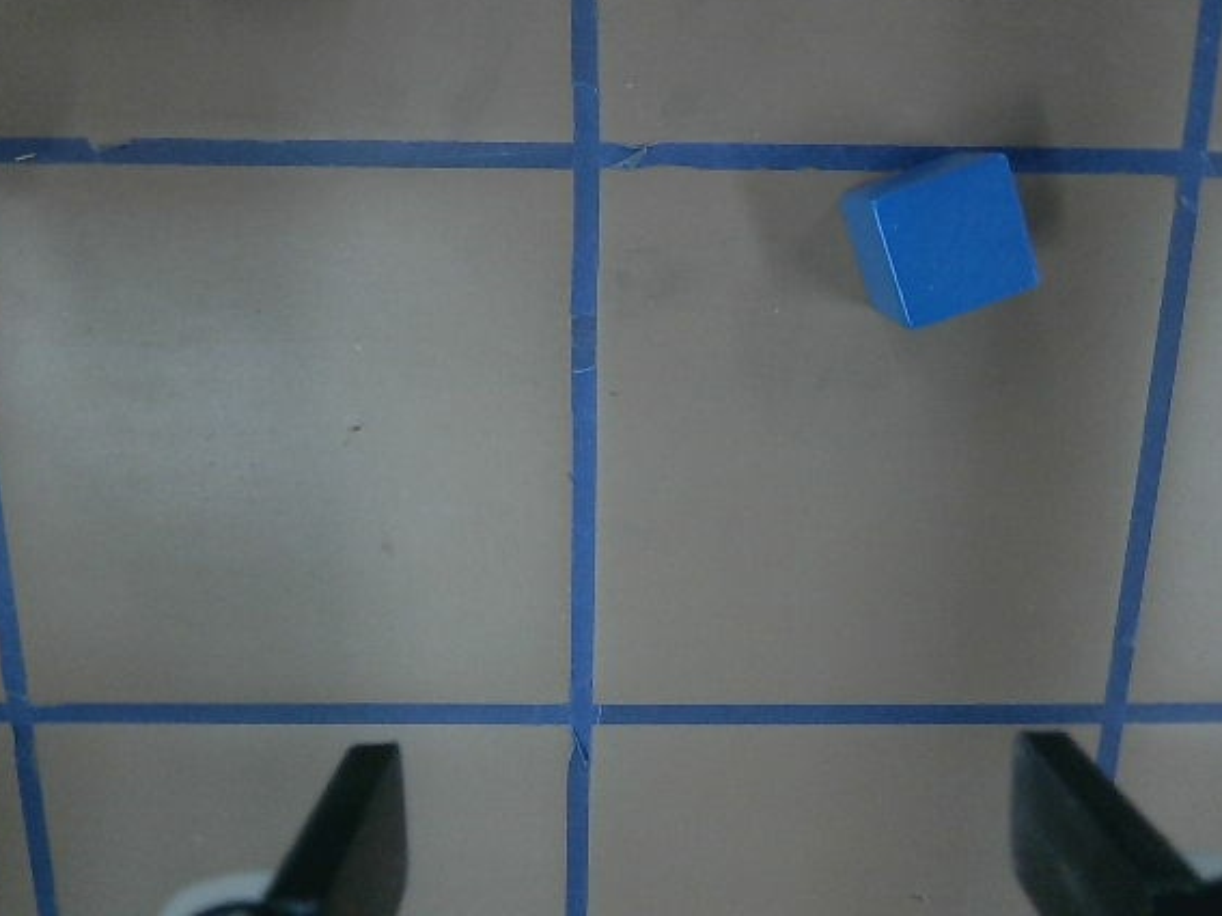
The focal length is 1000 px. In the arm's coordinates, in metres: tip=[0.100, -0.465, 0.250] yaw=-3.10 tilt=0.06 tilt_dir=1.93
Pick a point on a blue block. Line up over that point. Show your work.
Blue block: at (936, 231)
Where the gripper would land: (646, 436)
Error right in the image ≈ 0.099 m
Error up in the image ≈ 0.082 m
Image right, in the arm's axes = (cos(yaw), sin(yaw)) = (cos(-3.10), sin(-3.10)) = (-0.999, -0.042)
Image up, in the arm's axes = (-sin(yaw), cos(yaw)) = (0.042, -0.999)
Move = error right · image right + error up · image up = 0.099 · (-0.999, -0.042) + 0.082 · (0.042, -0.999) = (-0.095, -0.086) m
Target = tip + move = (0.100, -0.465) + (-0.095, -0.086) = (0.005, -0.551) m
Distance to move = √((-0.095)² + (-0.086)²) = 0.128 m
Lined up before the move (within 0.02 m)? 0.128 ≥ 0.02, so no
